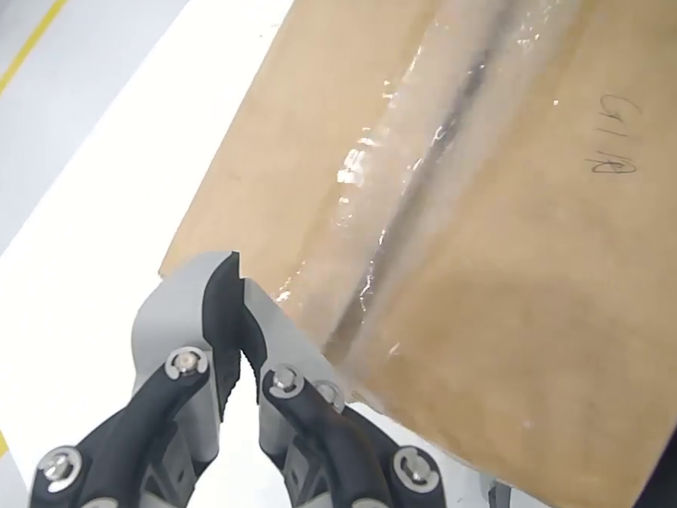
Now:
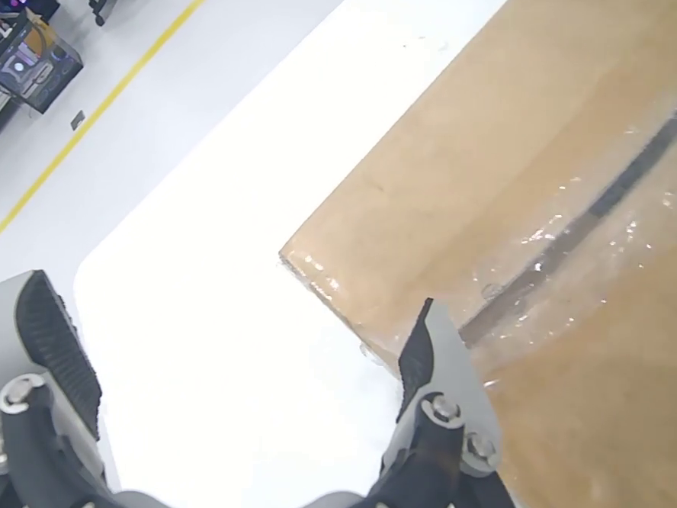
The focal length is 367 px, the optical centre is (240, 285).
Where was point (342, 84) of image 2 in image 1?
[205, 79]
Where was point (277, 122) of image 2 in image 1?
[146, 126]
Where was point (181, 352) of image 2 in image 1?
[88, 385]
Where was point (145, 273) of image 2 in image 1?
[37, 307]
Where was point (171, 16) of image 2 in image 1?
[39, 12]
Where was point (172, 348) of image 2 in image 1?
[78, 383]
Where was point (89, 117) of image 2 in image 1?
out of view
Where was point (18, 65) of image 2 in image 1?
out of view
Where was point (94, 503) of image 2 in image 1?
on the gripper
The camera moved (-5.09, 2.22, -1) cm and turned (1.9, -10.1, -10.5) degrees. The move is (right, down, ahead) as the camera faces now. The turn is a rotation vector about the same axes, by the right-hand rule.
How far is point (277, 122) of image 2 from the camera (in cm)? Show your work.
Match in image 1: (146, 126)
Lens distortion: small
With the camera's turn undone = (146, 126) rotated by (-1.9, 10.1, 10.5) degrees = (241, 135)
Shift in x = 241 − 277 = -36 px
Pixels from centre = 241 − 240 = 1 px
Depth = (focal length × move right − pixels from centre × move ahead) / shift = (367 × (-5.09) − 1 × (-1)) / (-36) = (-1868.03 − (-1)) / (-36) = -1867.03 / (-36) = 51.9 cm
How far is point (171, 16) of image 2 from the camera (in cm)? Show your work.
Match in image 1: (39, 12)
Lens distortion: too large to triangulate
Depth by eye ≈ 205.2 cm
